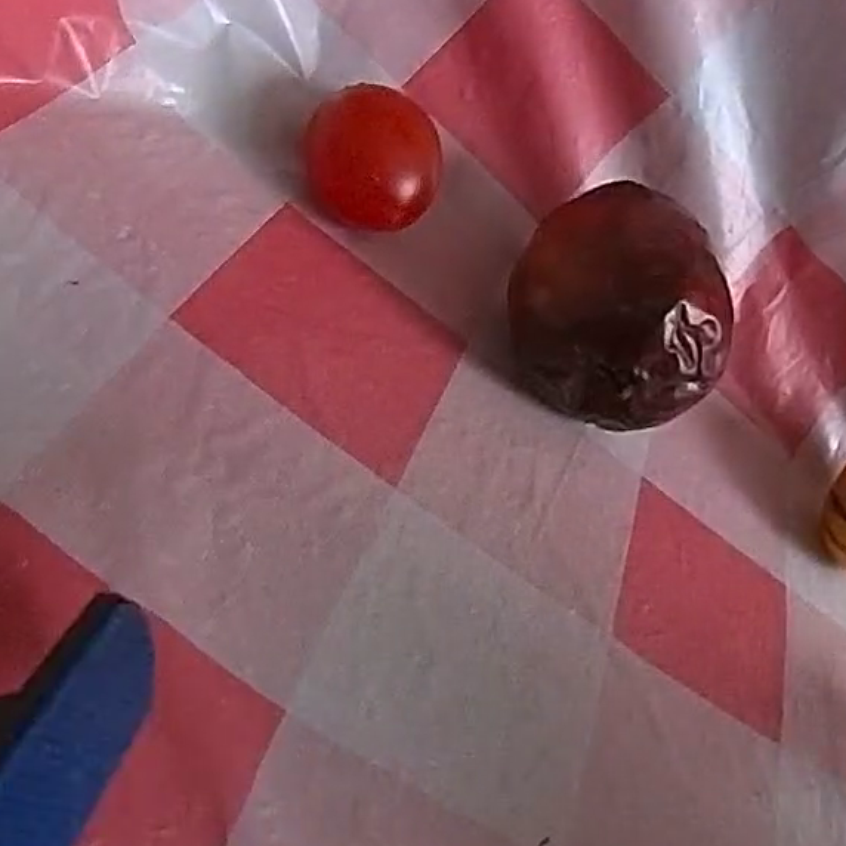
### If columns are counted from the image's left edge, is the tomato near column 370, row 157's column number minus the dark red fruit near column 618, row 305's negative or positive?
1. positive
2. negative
2

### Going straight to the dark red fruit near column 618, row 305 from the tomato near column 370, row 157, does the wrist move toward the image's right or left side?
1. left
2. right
2

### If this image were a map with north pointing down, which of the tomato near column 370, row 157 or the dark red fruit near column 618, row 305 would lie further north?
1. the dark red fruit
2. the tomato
1

